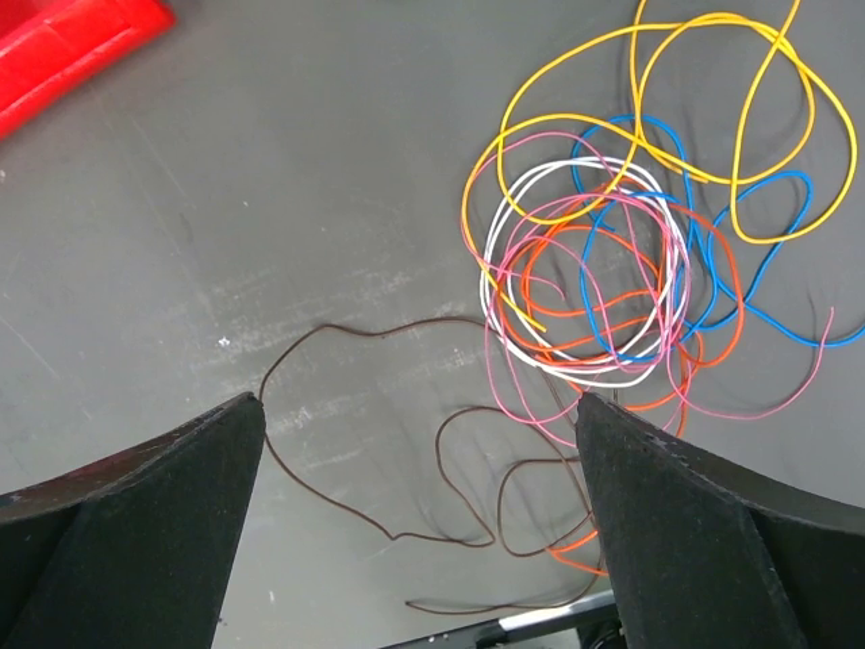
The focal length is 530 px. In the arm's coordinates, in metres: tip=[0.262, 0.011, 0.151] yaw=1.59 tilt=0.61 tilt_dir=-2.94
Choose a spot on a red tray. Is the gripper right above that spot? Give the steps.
Red tray: at (56, 41)
Where the gripper would land: (456, 296)
Offset right in the picture ≈ -0.170 m
Offset up in the picture ≈ 0.117 m
Picture right, in the arm's axes = (cos(yaw), sin(yaw)) = (cos(1.59), sin(1.59)) = (-0.019, 1.000)
Picture up, in the arm's axes = (-sin(yaw), cos(yaw)) = (-1.000, -0.019)
Move = offset right × picture right + offset up × picture up = -0.170 × (-0.019, 1.000) + 0.117 × (-1.000, -0.019) = (-0.114, -0.172) m
New position = tip + move = (0.262, 0.011) + (-0.114, -0.172) = (0.148, -0.161) m
Length of the move = √((-0.114)² + (-0.172)²) = 0.206 m
Lined up (within 0.02 m)? 0.206 ≥ 0.02, so no
